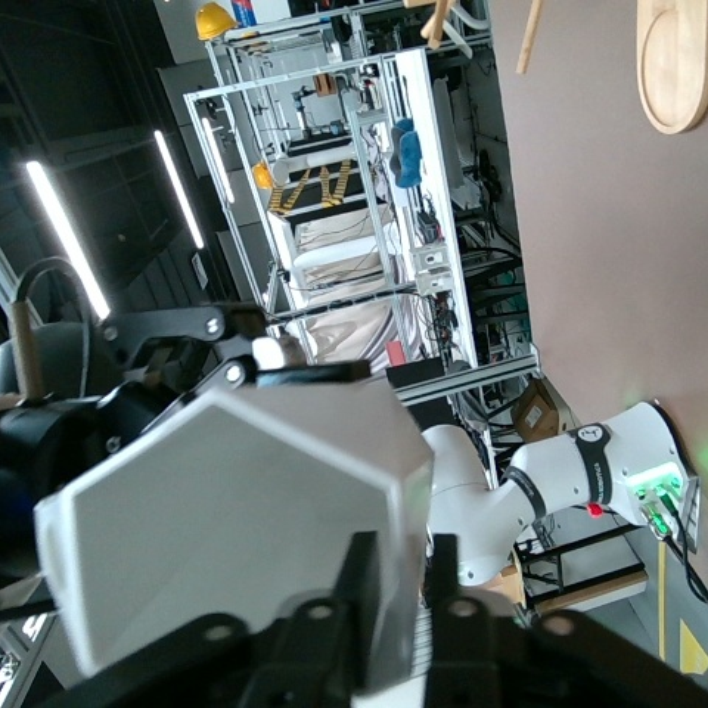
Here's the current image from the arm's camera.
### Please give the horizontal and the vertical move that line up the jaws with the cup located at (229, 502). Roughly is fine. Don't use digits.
left two inches, up one inch

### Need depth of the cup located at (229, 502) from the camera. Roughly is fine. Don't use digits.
six inches

